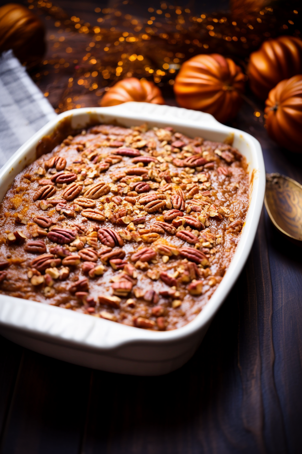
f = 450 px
Q1. What is the depth separation between the point at <112, 306> and the small orange pumpkin at <210, 85>, the farther of the two? Tell me briefly.
A1. 18.5 cm behind.

Q2. camera to the pecan half at <44, 262> distance pls
Tell me briefly.
A2. 40.4 cm.

Q3. Need depth of the point at <136, 263> from the camera. Answer in a sentence.
A3. That's 41.0 cm.

Q4. the point at <132, 261> further than 19 cm from cam
Return a boolean.
A4. true

Q5. What's the range from the camera to the point at <205, 273>? Tell me briefly.
A5. Around 40.6 cm.

